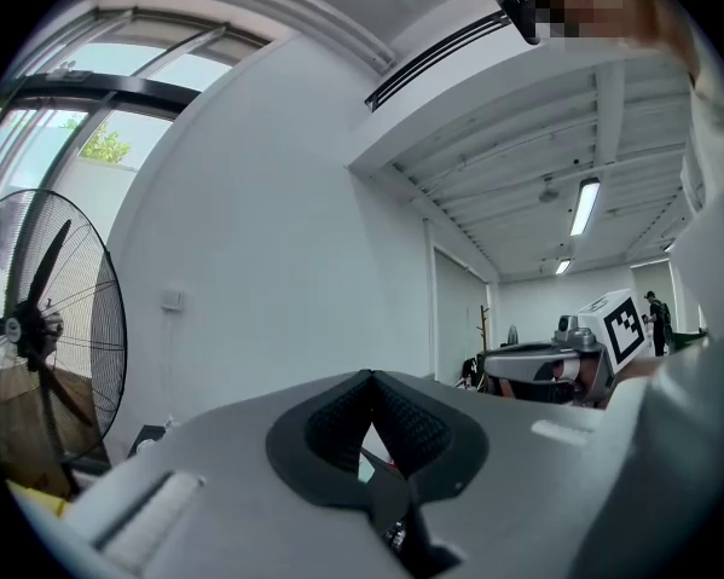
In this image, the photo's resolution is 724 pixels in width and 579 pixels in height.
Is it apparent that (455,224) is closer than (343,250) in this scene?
No

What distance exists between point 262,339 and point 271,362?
11.8 centimetres

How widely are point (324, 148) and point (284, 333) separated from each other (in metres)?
1.274

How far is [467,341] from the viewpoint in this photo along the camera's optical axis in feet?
9.593

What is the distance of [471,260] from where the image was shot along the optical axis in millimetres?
3136

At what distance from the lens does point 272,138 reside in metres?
0.860

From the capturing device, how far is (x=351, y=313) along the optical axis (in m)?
1.126

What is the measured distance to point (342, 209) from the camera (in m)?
1.169

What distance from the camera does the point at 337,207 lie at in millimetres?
1146

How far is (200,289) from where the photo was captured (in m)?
0.623

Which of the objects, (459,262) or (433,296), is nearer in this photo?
(433,296)

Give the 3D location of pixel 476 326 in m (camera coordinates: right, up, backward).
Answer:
(2.354, -0.786, -3.324)

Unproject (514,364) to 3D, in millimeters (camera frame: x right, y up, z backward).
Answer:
(162, -82, -152)

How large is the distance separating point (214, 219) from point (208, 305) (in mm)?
387

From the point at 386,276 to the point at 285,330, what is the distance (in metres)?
0.831

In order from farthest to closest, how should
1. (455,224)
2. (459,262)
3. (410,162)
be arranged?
1. (459,262)
2. (455,224)
3. (410,162)

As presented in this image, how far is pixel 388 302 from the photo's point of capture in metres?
1.370

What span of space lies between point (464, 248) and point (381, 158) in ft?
7.323

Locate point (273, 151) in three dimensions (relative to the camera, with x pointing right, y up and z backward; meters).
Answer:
(-0.532, 0.816, -0.866)

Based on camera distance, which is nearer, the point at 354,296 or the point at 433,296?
the point at 354,296

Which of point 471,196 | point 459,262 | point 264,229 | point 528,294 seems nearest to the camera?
point 264,229

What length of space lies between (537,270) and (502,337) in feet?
6.574

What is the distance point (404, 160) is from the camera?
1427mm
